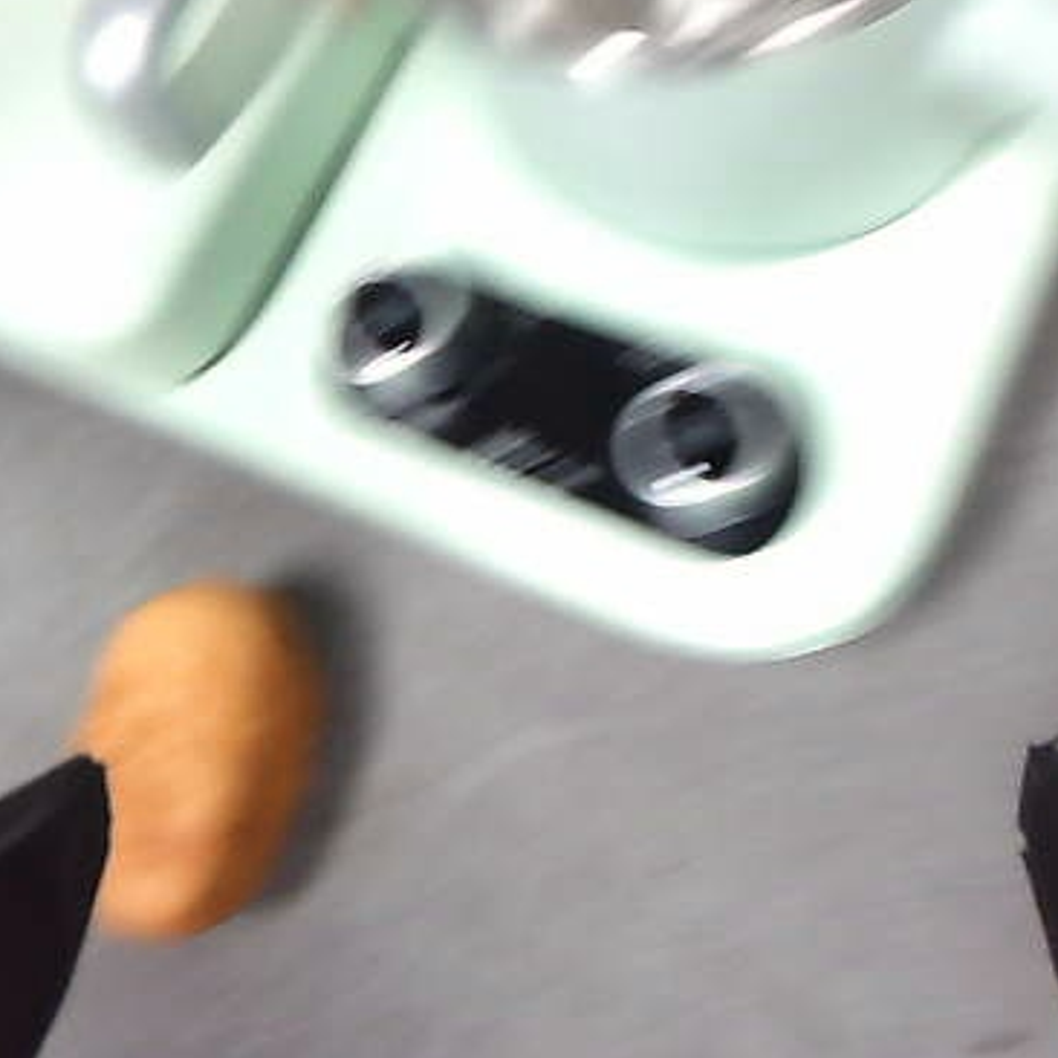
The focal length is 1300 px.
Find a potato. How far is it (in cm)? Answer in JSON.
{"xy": [206, 753], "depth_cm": 32.9}
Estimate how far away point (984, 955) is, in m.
0.311
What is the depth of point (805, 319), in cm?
31.8
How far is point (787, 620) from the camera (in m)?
0.293
